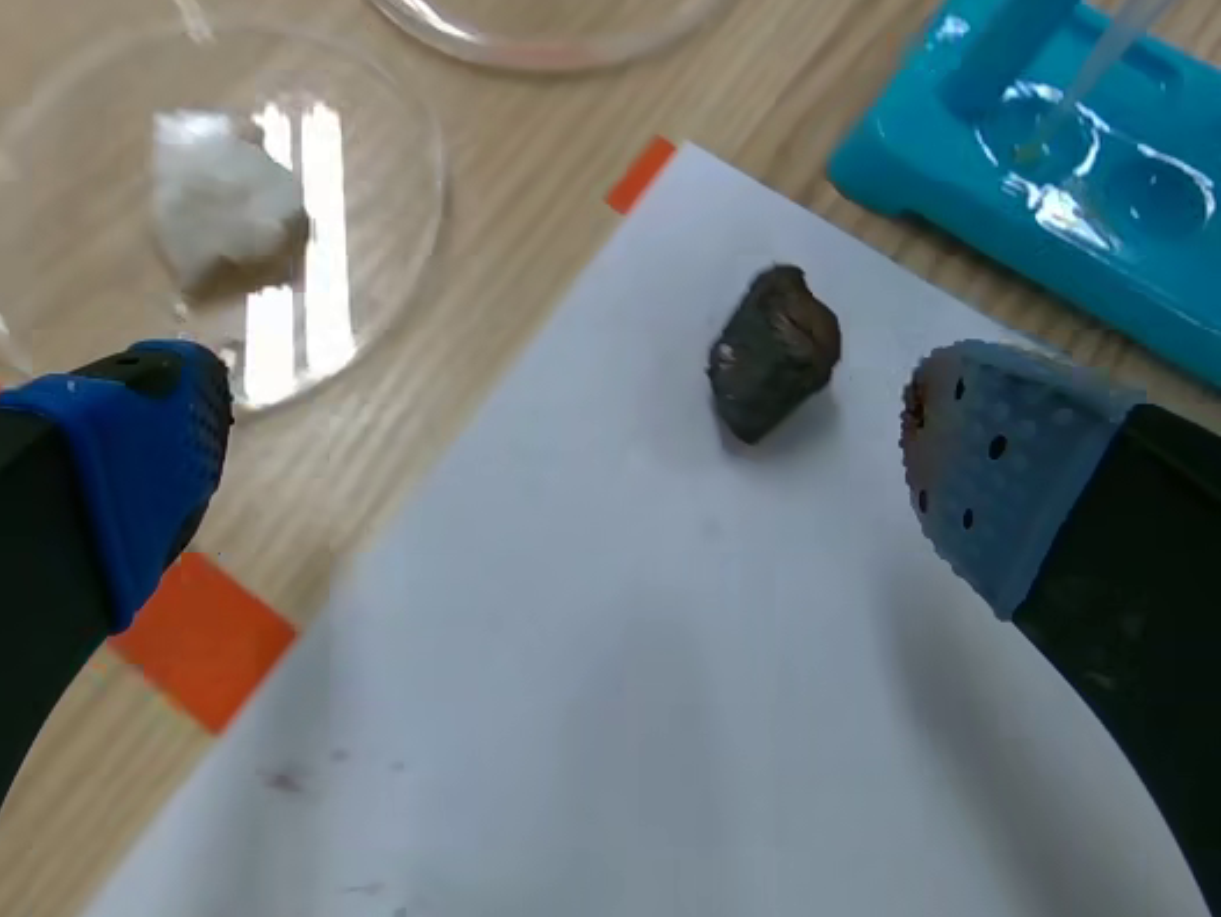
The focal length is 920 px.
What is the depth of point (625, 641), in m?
0.143
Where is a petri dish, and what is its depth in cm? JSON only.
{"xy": [73, 284], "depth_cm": 16.8}
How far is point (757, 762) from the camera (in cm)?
13.7
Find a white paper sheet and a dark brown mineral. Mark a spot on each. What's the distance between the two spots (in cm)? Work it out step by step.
White paper sheet: pixel (641, 674), depth: about 14.1 cm
Dark brown mineral: pixel (774, 356), depth: about 14.1 cm
Gap across the image: about 5.3 cm
Depth gap = 14.1 - 14.1 = 0.0 cm
Straight-line distance = sqrt(gap across the image^2 + depth gap^2) = sqrt(5.3^2 + 0.0^2) = 5.3 cm
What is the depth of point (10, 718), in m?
0.080
